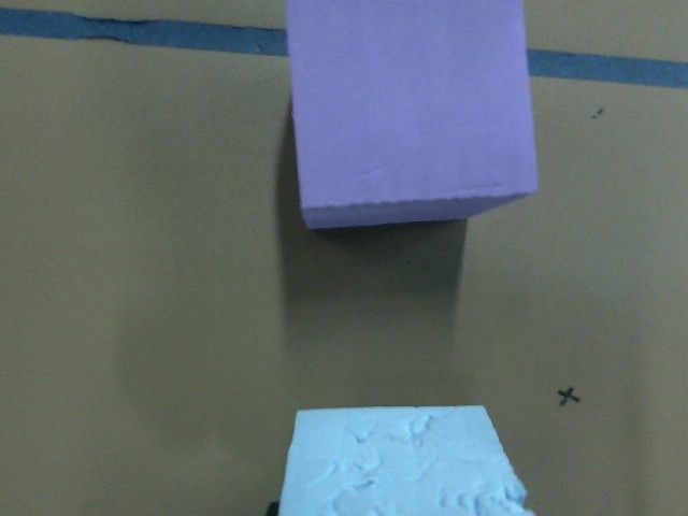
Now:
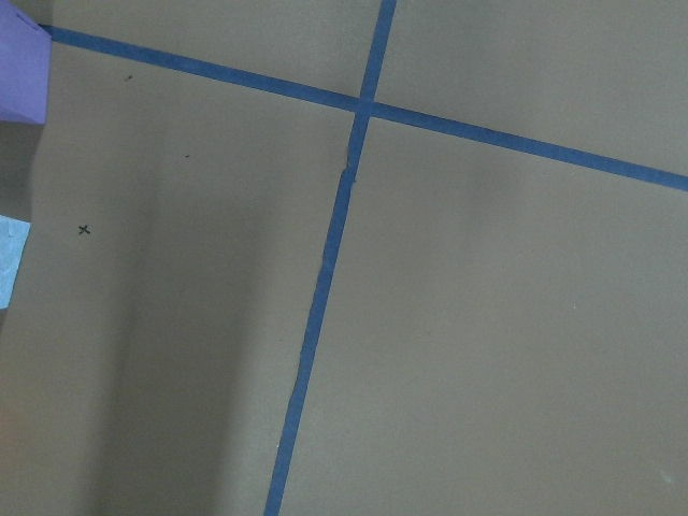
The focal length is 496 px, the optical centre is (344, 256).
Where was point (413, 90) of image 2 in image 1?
out of view
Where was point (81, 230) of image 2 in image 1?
[563, 398]
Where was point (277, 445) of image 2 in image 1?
out of view
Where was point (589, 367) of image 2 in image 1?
out of view
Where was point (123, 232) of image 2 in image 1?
[634, 384]
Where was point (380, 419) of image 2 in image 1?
out of view
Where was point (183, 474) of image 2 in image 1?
out of view
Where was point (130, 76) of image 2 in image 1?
[600, 115]
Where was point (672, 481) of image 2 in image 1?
out of view
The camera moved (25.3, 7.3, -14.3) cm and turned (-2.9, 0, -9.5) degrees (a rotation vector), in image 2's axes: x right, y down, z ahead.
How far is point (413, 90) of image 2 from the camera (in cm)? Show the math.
Match in image 1: out of view, so can't triangulate
Depth by eye ≈ 34.5 cm
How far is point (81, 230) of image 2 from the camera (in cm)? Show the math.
Match in image 1: (563, 398)
Lens distortion: small
With the camera's turn undone = (563, 398) rotated by (2.9, 0, 9.5) degrees = (536, 405)
Shift in x = 536 − 81 = 455 px
Pixels from centre = 536 − 344 = 192 px
Depth = (focal length × move right − pixels from centre × move ahead) ÷ shift = (496 × 25.3 − 192 × (-14.3)) ÷ 455 = (12548.8 − (-2745.6)) ÷ 455 = 15294.4 ÷ 455 = 33.6 cm
